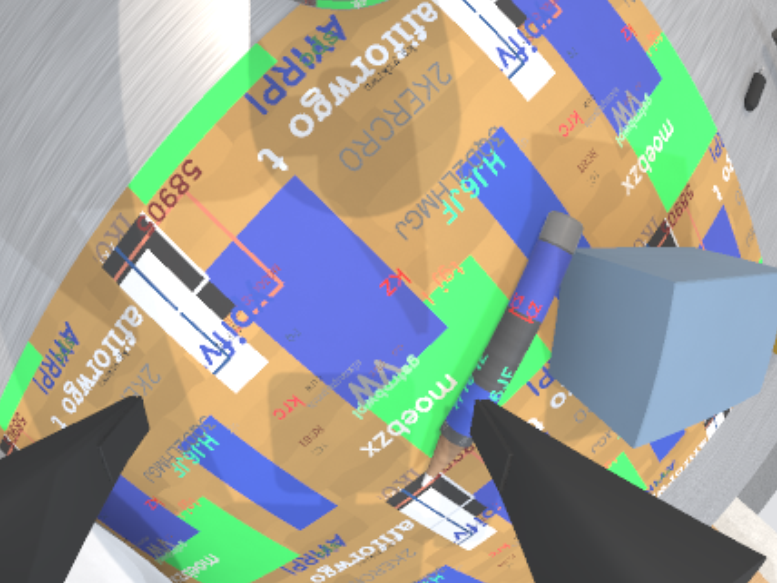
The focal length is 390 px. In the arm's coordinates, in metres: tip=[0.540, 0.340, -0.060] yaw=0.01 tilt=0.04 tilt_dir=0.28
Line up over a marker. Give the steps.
Marker: pixel (511, 335)
Going straight down, the gripper lands at: (307, 375)
Offset right in the picture ≈ 0.072 m
Offset up in the picture ≈ 0.018 m
Picture right, in the arm's axes = (cos(yaw), sin(yaw)) = (cos(0.01), sin(0.01)) = (1.000, 0.010)
Picture up, in the arm's axes = (-sin(yaw), cos(yaw)) = (-0.010, 1.000)
Move = offset right × picture right + offset up × picture up = 0.072 × (1.000, 0.010) + 0.018 × (-0.010, 1.000) = (0.072, 0.019) m
New position = tip + move = (0.540, 0.340) + (0.072, 0.019) = (0.612, 0.359) m
Length of the move = √(0.072² + 0.019²) = 0.074 m
Lined up already (within 0.02 m)? 0.074 ≥ 0.02, so no
